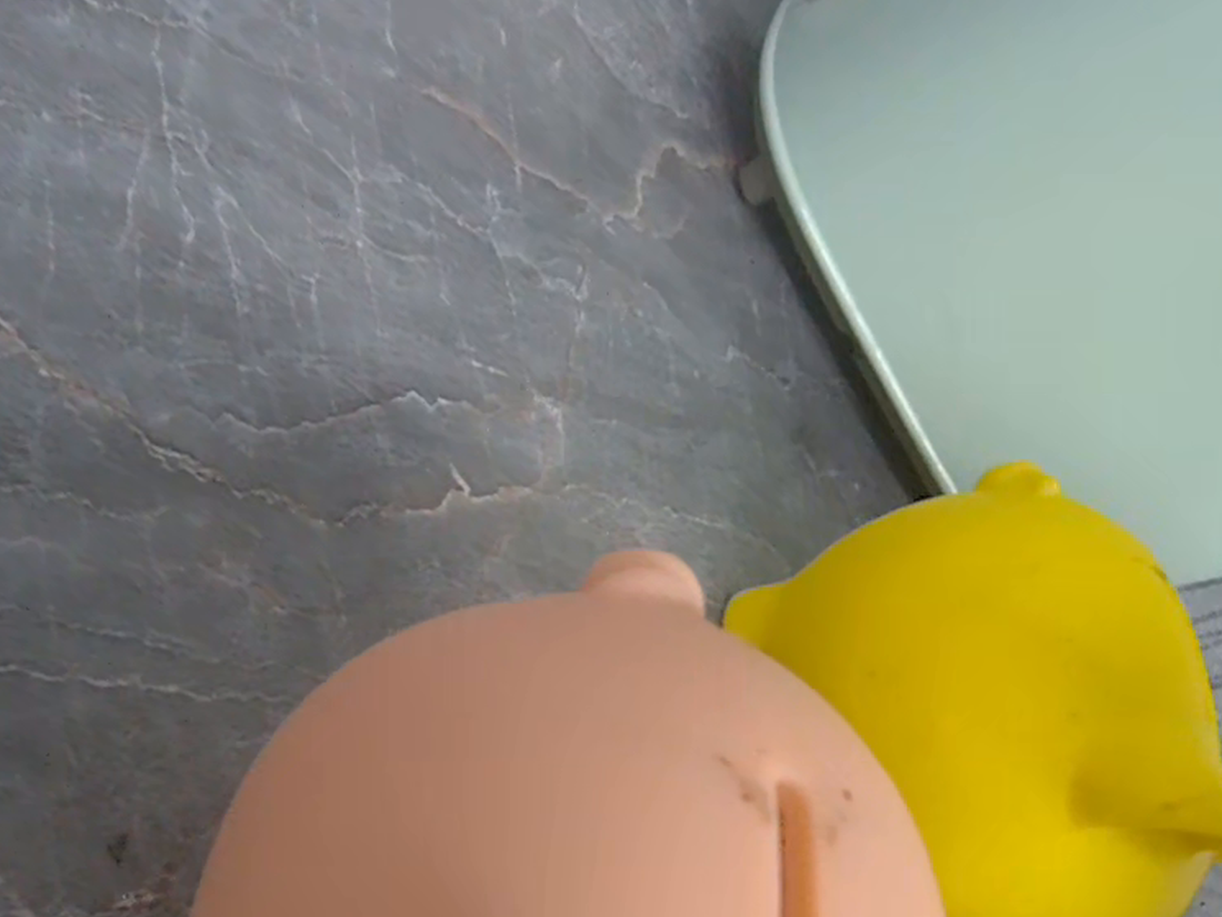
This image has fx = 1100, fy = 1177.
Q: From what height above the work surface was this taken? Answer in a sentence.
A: The camera is at 17.5 centimeters.
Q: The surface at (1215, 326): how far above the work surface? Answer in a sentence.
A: It's 10.7 centimeters up.
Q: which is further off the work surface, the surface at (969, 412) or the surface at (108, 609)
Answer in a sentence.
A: It's the surface at (969, 412).
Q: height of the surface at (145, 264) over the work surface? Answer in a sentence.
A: Its height is 0.0 centimeters.
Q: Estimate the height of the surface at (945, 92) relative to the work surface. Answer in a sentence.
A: It's 7.0 centimeters up.
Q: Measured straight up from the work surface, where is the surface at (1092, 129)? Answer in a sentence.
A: It's 9.9 centimeters up.
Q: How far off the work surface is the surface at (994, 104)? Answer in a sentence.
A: It's 8.0 centimeters up.
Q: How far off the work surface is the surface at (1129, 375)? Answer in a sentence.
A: Its height is 8.3 centimeters.
